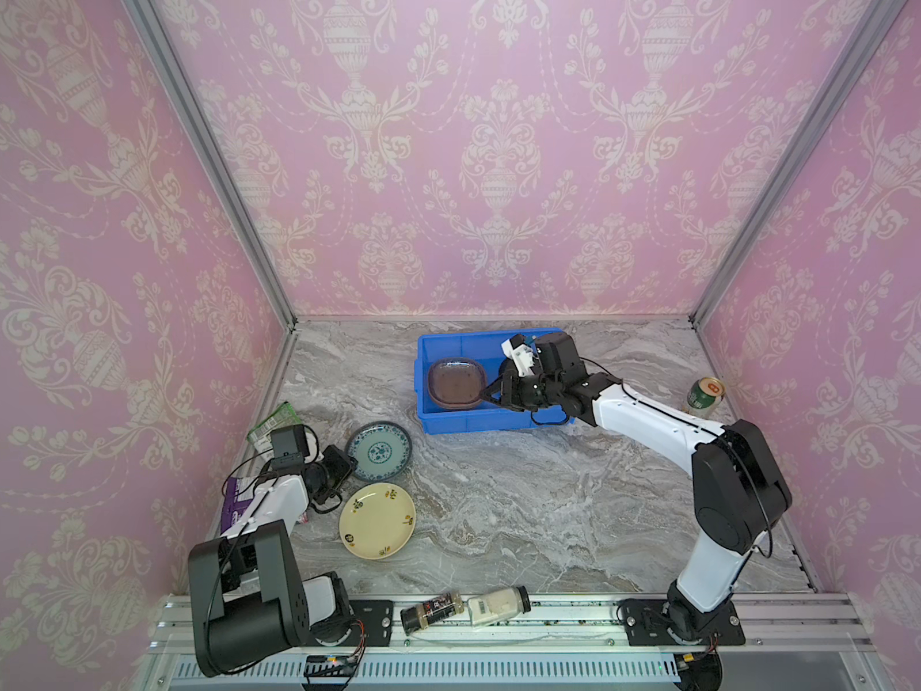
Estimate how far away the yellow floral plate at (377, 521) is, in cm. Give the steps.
Physical size ~ 15.4 cm
Edges: (339, 521), (415, 521)
Size in the image = 415 - 339 = 76 px
Focal length ~ 430 px
Distance from the camera = focal length * physical size / size in the image = 430 * 15.4 / 76 = 87.1 cm
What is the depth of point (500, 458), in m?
0.96
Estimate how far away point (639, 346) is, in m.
1.18
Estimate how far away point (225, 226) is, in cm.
97.2
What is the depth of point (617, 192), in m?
0.97
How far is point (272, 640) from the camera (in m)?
0.42
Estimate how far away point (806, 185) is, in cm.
88.9
